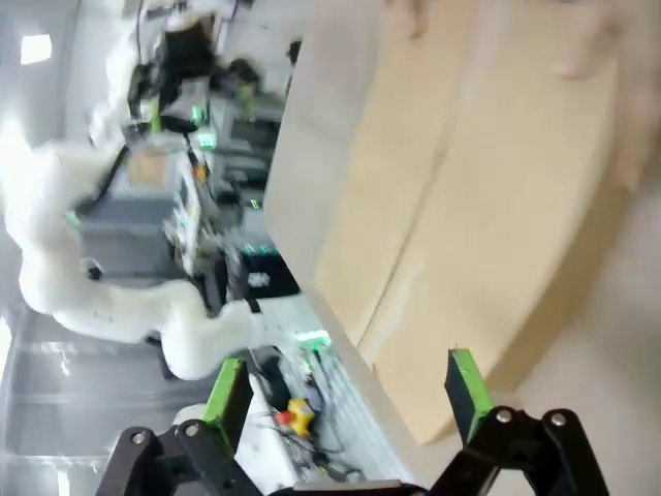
please estimate depth for pixel (42, 422)
=> 2.116 m
camera to pixel (360, 81) distance pls
=> 0.536 m
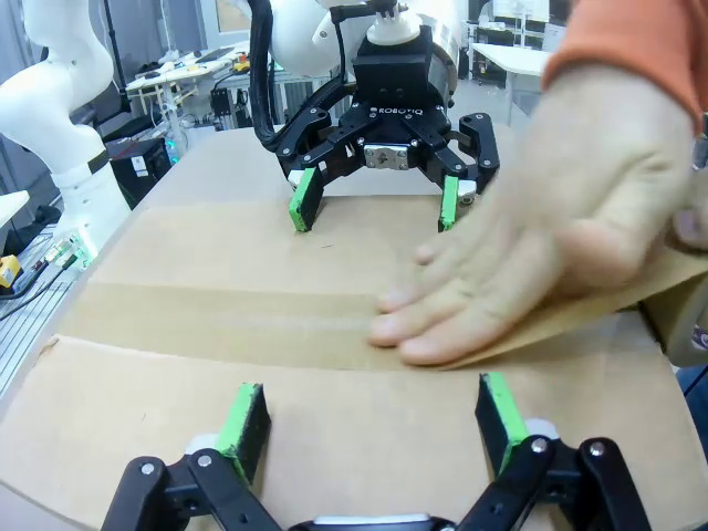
please estimate depth for pixel (12, 284)
=> 0.601 m
camera to pixel (345, 512) distance pls
=> 0.115 m
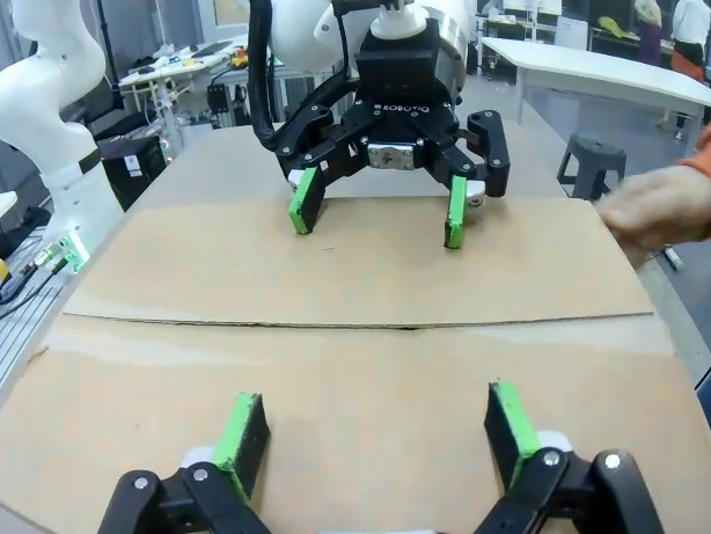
please estimate depth for pixel (499, 480)
=> 0.120 m
camera to pixel (115, 308) distance pls
=> 0.219 m
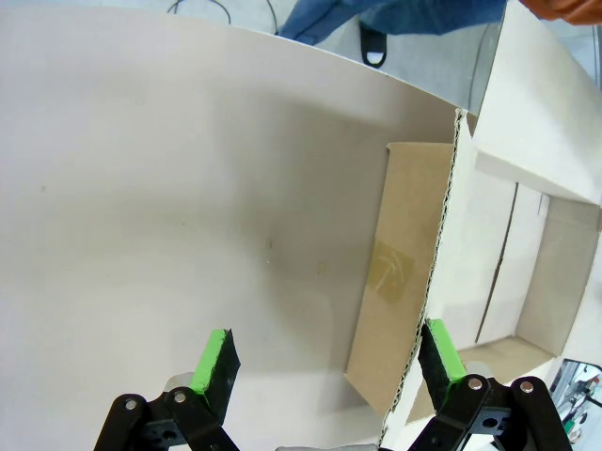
please estimate depth for pixel (434, 226)
=> 0.252 m
camera to pixel (368, 236) distance pls
=> 0.324 m
